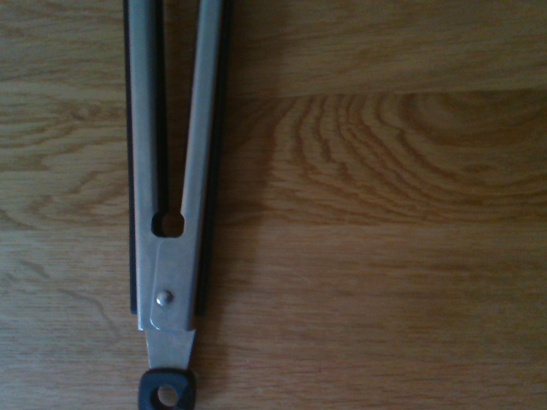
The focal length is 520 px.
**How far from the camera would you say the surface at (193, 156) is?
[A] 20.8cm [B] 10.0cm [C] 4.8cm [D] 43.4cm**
A

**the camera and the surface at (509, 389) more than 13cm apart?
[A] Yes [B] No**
A

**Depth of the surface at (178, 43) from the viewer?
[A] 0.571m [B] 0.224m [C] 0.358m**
B

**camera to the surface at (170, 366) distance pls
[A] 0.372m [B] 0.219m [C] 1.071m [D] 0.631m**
B

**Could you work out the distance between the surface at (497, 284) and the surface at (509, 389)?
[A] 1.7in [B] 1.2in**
A

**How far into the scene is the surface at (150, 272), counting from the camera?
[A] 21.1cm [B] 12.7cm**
A

